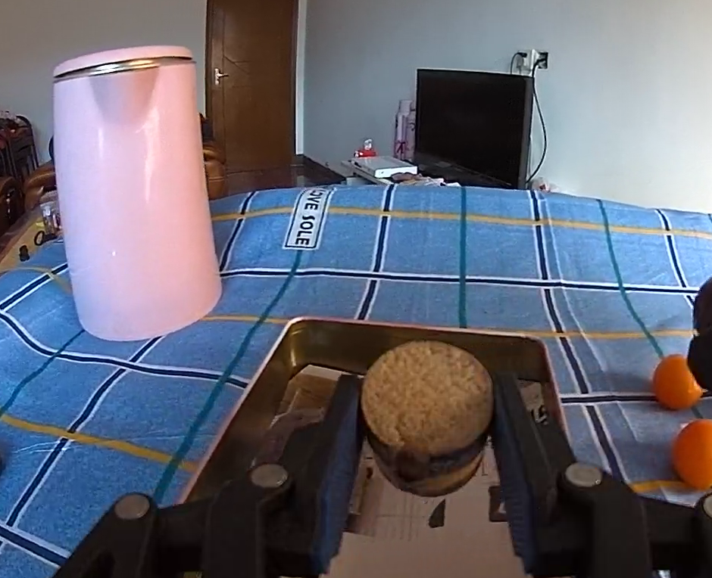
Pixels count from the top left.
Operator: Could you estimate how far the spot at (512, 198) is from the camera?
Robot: 0.46m
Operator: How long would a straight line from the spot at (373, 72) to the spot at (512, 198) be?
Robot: 2.73m
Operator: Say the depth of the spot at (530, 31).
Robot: 1.57m
